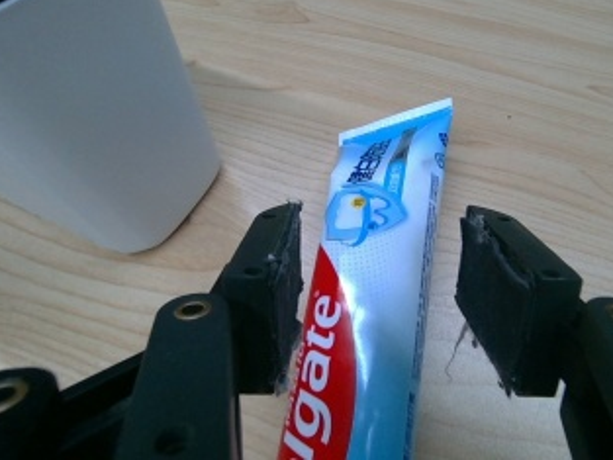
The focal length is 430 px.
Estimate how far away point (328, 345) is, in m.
0.130
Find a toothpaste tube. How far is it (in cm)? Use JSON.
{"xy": [351, 415], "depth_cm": 11.9}
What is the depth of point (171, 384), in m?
0.055
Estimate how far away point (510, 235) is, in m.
0.086
